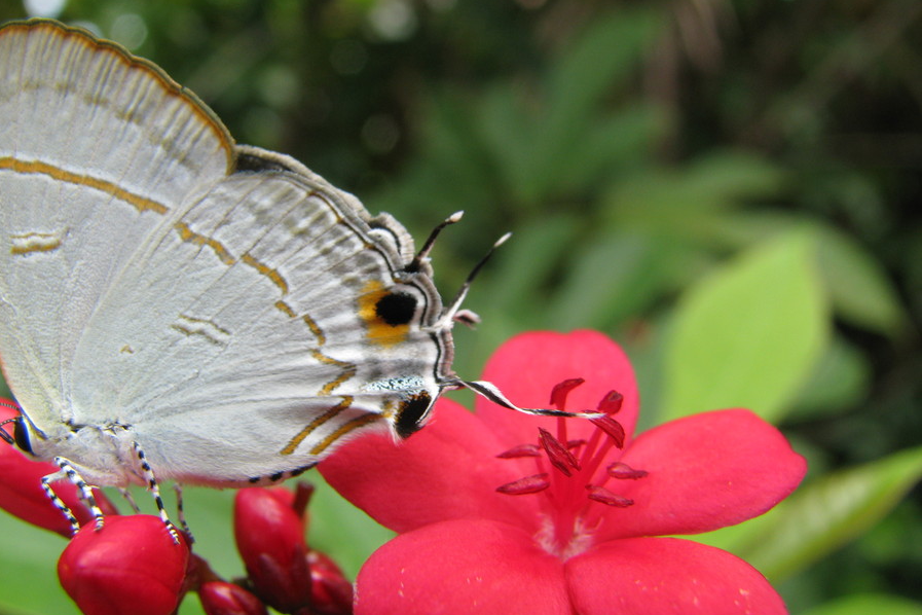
the flower center at [575, 473] to the green leaf at [748, 333] straight line = 4cm
the green leaf at [748, 333] distance from viewpoint = 11cm
the pink flower petal at [432, 475] camera range = 7cm
true distance the red petal at [680, 609] to point [281, 595] = 2cm
depth of the flower center = 8cm
the red petal at [680, 609] range from camera = 6cm
measured depth of point [749, 448] = 7cm
